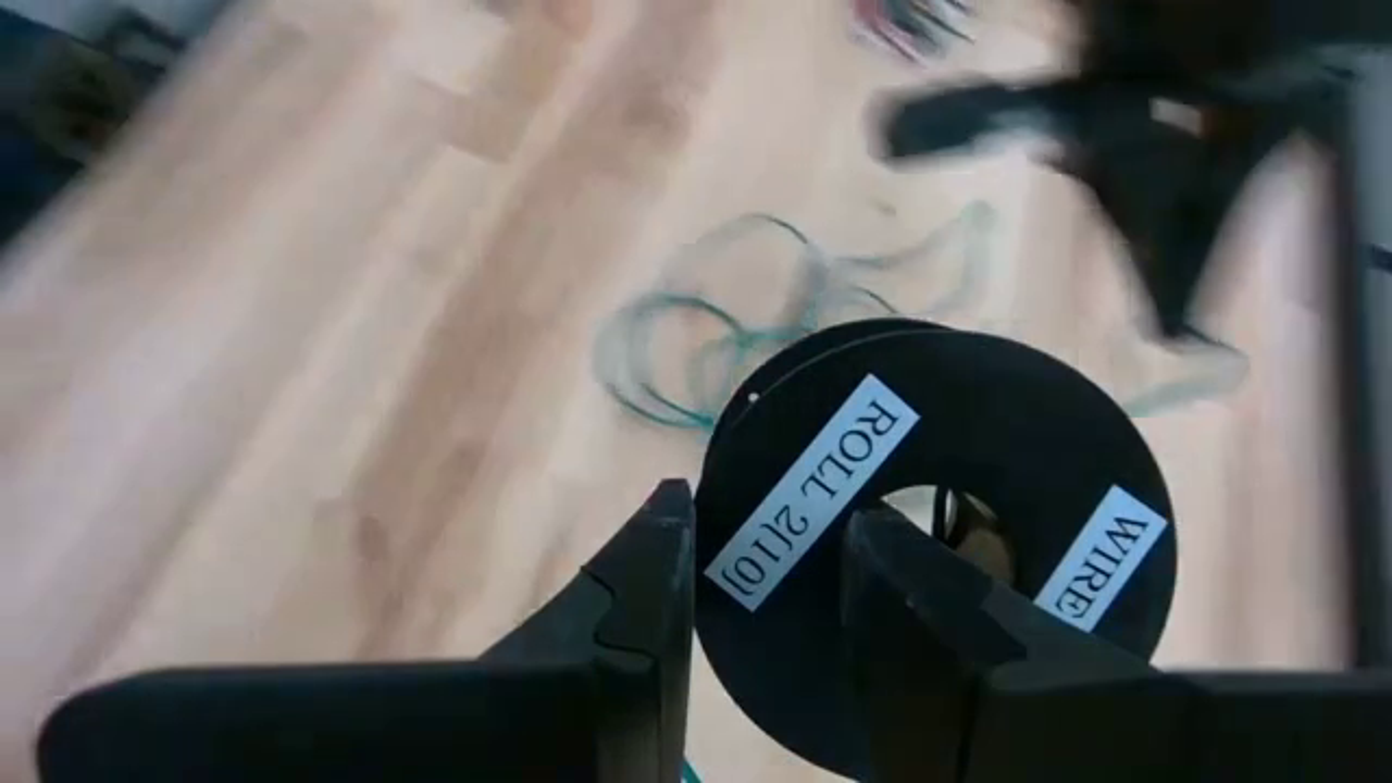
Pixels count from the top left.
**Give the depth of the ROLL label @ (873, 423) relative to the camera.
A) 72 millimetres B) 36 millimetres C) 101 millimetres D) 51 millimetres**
C

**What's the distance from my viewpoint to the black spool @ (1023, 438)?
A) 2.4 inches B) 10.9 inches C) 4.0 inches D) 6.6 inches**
C

